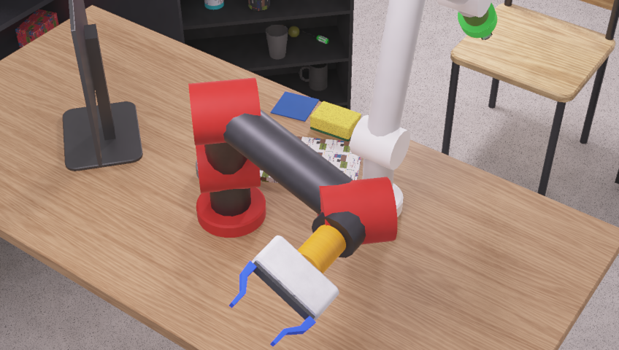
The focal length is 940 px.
**In the real world, how wide is the tile at column 295, row 106? In centimeters, please.**
9 cm

